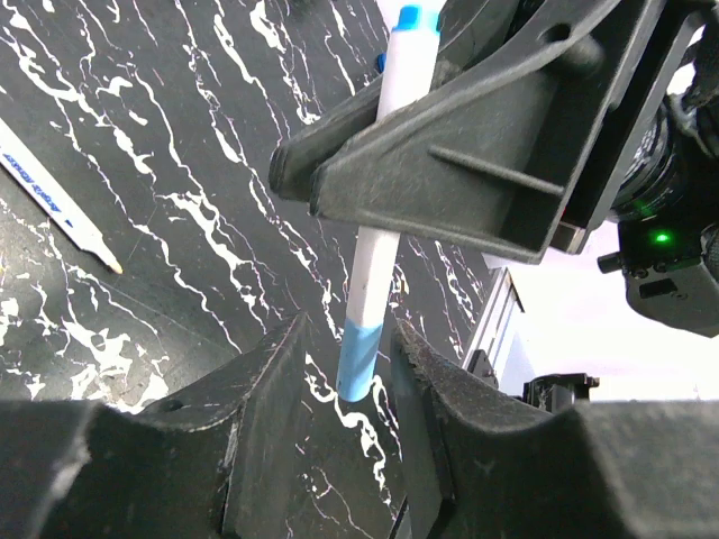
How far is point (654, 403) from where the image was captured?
0.112 feet

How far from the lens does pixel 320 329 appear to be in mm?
354

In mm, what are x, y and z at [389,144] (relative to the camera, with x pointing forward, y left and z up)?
(109, -9, 32)

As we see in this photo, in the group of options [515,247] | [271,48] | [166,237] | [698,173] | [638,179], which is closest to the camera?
[515,247]

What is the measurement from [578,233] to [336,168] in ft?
0.281

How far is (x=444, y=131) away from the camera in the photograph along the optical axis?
11.8 cm

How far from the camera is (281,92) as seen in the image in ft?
1.211

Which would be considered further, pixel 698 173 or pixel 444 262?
pixel 444 262

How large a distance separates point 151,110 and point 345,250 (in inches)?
7.60

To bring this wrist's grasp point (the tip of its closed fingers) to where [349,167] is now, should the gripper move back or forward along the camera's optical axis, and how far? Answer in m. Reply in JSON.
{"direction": "back", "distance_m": 0.043}

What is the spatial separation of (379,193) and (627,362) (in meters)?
0.763

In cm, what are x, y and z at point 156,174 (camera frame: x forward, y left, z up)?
(26.5, 11.8, 5.9)

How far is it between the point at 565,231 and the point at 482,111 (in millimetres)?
50

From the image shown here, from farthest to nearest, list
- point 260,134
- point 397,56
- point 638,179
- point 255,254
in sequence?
1. point 260,134
2. point 255,254
3. point 638,179
4. point 397,56

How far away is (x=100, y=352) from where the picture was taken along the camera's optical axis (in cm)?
22.3

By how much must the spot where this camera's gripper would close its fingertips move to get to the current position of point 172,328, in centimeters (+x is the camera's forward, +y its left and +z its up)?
(10.6, 10.2, -1.4)

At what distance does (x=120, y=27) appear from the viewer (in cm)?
26.4

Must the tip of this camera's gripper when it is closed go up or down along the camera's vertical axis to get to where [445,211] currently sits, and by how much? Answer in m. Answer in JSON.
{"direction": "up", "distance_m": 0.037}

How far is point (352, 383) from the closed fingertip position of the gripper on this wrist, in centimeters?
2.1

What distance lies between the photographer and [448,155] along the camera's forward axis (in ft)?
0.390

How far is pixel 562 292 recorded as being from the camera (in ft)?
2.306

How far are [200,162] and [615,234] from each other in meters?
0.574

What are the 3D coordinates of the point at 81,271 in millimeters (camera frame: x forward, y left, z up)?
(222, 137, 1)

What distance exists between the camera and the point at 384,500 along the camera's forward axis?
0.380 m

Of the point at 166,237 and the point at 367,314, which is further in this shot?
the point at 166,237

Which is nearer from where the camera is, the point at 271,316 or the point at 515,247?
the point at 515,247

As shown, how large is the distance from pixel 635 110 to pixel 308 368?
0.265m
